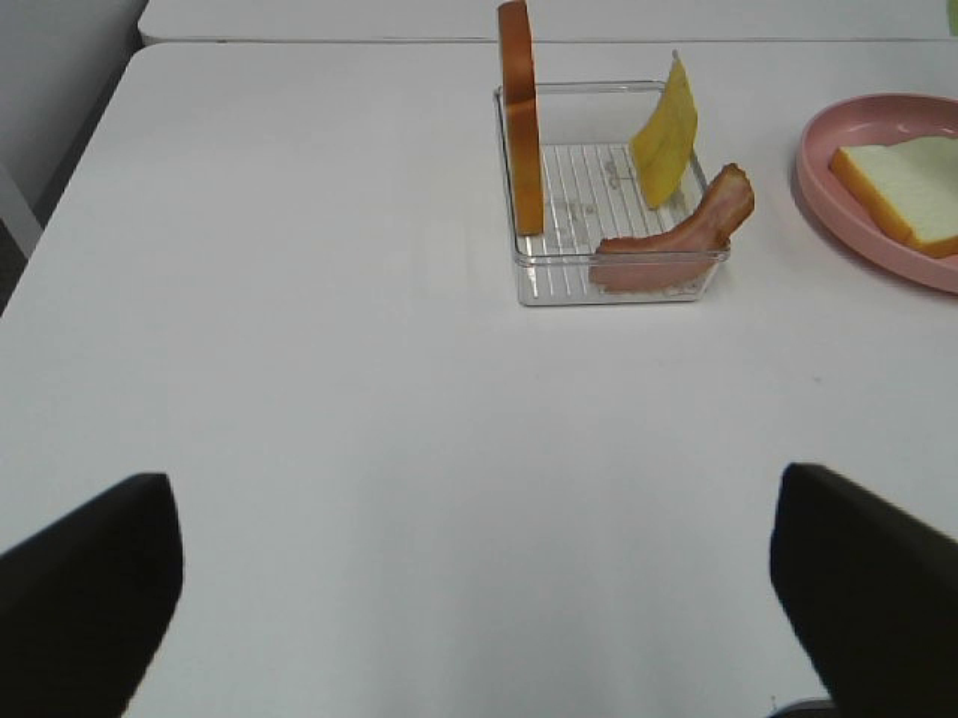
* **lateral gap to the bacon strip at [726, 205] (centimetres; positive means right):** 16
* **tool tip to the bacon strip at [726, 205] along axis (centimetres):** 34
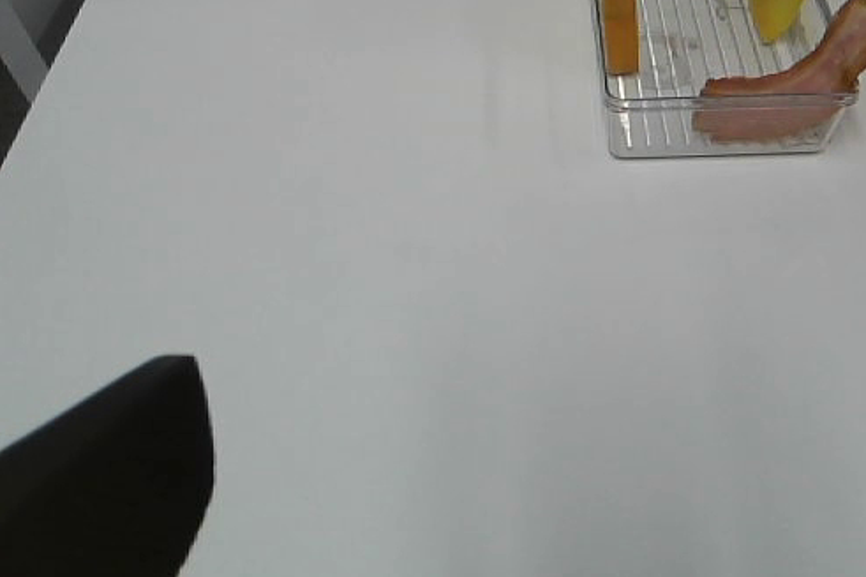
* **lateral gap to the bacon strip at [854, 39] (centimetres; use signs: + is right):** 16
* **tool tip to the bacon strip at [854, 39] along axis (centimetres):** 34
